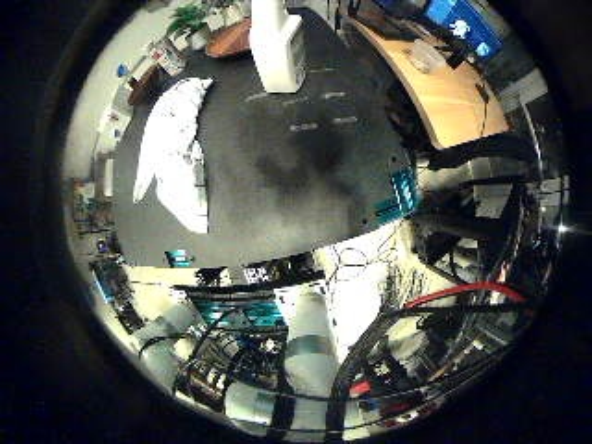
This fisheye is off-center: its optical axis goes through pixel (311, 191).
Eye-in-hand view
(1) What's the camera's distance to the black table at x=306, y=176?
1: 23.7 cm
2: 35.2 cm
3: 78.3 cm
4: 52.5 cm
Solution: 1
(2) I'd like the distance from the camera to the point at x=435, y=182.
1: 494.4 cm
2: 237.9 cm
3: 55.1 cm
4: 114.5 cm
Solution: 4
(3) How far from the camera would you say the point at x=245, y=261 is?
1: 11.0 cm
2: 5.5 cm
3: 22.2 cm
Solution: 3
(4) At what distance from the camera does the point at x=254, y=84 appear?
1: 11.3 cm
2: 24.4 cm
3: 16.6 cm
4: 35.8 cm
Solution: 2
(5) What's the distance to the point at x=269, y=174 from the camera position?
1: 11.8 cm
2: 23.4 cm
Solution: 2
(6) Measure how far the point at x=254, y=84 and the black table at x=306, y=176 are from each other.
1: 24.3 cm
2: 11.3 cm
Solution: 1
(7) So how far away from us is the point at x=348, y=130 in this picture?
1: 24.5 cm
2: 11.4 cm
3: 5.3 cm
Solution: 1
